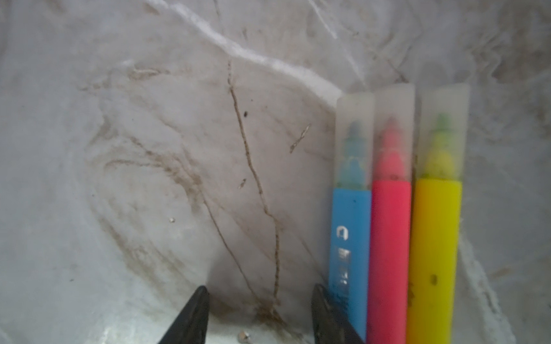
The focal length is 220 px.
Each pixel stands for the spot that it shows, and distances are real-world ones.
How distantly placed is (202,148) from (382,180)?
0.254 ft

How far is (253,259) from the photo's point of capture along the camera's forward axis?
9.7 centimetres

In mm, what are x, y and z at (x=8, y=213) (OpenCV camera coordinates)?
(-122, 18, 91)

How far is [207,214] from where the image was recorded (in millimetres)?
96

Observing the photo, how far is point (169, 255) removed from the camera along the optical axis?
95 mm

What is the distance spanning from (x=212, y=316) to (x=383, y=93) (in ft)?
0.397

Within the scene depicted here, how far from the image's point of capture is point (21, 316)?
90 mm

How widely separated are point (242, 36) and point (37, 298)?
5.74 inches

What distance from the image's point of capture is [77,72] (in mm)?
94

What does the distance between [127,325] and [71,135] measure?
0.279 feet

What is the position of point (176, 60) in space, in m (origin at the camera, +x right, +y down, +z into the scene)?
(-0.046, -0.048, 0.097)

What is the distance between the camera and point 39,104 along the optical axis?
92mm

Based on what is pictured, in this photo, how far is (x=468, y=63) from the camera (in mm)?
104

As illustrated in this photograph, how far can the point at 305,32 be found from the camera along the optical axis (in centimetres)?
10.0

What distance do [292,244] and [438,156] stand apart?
7.0 cm

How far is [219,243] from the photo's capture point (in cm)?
9.7

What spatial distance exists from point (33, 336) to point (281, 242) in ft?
0.391

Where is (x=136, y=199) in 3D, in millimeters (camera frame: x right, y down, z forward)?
(-64, 12, 95)
